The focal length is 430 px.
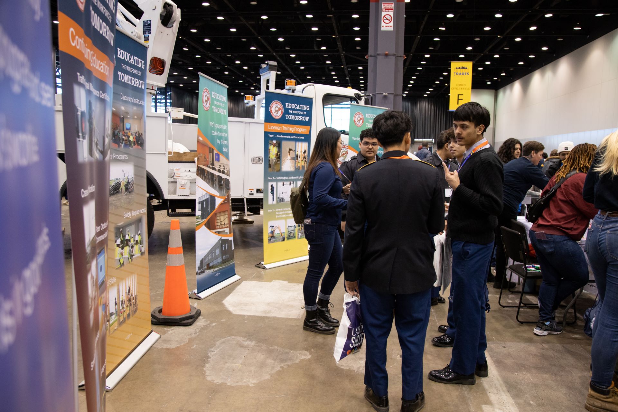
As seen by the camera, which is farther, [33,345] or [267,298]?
[267,298]

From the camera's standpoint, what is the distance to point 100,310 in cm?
152

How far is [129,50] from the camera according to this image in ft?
9.59

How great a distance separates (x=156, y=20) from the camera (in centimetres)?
608

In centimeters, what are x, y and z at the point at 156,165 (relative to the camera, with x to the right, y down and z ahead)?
(-217, -58, 615)

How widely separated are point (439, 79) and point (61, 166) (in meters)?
21.2

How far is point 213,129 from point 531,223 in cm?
370

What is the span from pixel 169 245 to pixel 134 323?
838 millimetres

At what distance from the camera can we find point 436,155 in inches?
199

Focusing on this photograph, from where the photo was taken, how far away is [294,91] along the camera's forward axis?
746 cm

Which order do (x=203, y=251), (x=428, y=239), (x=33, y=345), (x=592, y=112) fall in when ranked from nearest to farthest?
(x=33, y=345), (x=428, y=239), (x=203, y=251), (x=592, y=112)

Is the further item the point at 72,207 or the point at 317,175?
the point at 317,175

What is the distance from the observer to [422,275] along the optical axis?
7.65ft

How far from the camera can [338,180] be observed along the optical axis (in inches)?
143

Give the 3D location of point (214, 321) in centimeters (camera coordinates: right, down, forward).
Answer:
(-88, 108, 403)

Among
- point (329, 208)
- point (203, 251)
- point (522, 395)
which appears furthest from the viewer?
point (203, 251)

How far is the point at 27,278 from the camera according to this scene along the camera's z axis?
2.32 ft

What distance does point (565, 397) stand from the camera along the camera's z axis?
282cm

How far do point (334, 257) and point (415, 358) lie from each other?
1498 millimetres

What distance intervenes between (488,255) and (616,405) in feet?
3.75

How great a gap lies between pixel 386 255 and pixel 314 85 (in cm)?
549

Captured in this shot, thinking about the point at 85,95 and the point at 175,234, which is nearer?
the point at 85,95

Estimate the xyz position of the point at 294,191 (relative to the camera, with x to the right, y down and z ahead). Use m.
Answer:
(-0.13, -0.13, 3.87)
